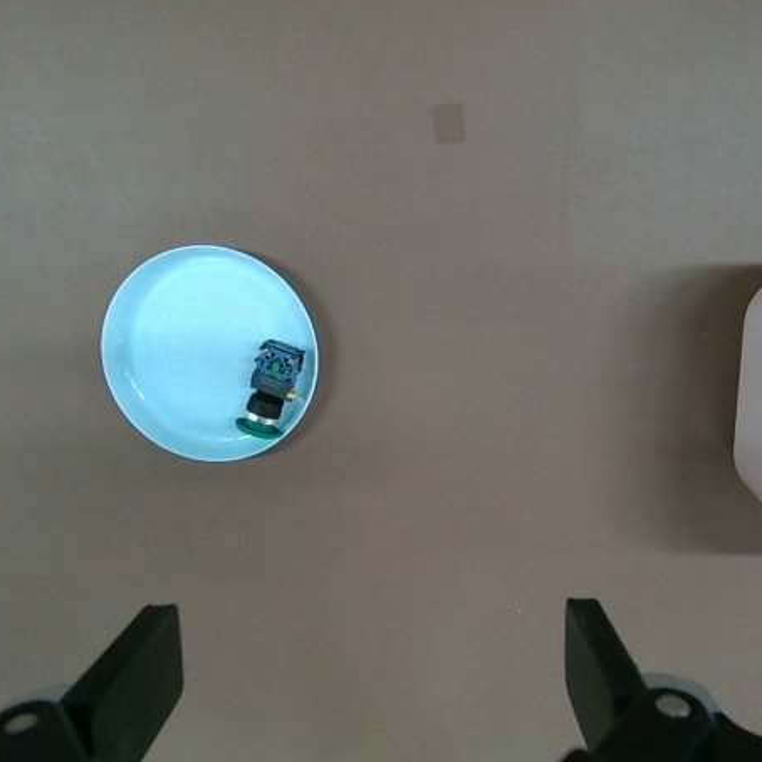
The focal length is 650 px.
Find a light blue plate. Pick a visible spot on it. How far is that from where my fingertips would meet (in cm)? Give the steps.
Where the fingertips would meet: pixel (377, 612), depth ≈ 16.4 cm
Light blue plate: pixel (187, 324), depth ≈ 55.8 cm
Forward = object depth - fingertip depth = 55.8 - 16.4 = 39.4 cm
Right of the fingertips ≈ -18.8 cm
Down from the fingertips ≈ -9.8 cm
Distance = √(forward² + right² + down²) = √(39.4² + (-18.8)² + (-9.8)²) = 44.7 cm
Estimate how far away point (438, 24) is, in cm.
50.5
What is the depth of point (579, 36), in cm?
50.2
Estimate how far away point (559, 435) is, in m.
0.56
